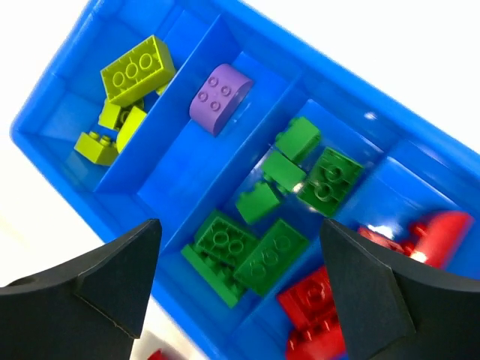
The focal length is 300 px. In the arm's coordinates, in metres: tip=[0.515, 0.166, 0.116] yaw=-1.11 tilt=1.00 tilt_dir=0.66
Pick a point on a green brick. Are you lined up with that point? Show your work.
Green brick: at (282, 244)
Where the gripper would land if lowered vertically: (274, 222)
Gap right in the picture ≈ 0.006 m
Gap up in the picture ≈ -0.017 m
Picture right, in the arm's axes = (cos(yaw), sin(yaw)) = (cos(-1.11), sin(-1.11)) = (0.445, -0.896)
Picture up, in the arm's axes = (-sin(yaw), cos(yaw)) = (0.896, 0.445)
Move = gap right × picture right + gap up × picture up = 0.006 × (0.445, -0.896) + (-0.017) × (0.896, 0.445) = (-0.013, -0.013) m
Goal = tip + move = (0.515, 0.166) + (-0.013, -0.013) = (0.502, 0.153) m
Distance to move = √((-0.013)² + (-0.013)²) = 0.018 m
Lined up (within 0.02 m)? 0.018 < 0.02, so yes
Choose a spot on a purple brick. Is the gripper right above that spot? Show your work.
Purple brick: at (226, 88)
Where the gripper would land if lowered vertically: (274, 222)
Gap right in the picture ≈ -0.040 m
Gap up in the picture ≈ 0.117 m
Picture right, in the arm's axes = (cos(yaw), sin(yaw)) = (cos(-1.11), sin(-1.11)) = (0.445, -0.896)
Picture up, in the arm's axes = (-sin(yaw), cos(yaw)) = (0.896, 0.445)
Move = gap right × picture right + gap up × picture up = -0.040 × (0.445, -0.896) + 0.117 × (0.896, 0.445) = (0.087, 0.088) m
Goal = tip + move = (0.515, 0.166) + (0.087, 0.088) = (0.602, 0.254) m
Distance to move = √(0.087² + 0.088²) = 0.124 m
Lined up (within 0.02 m)? 0.124 ≥ 0.02, so no
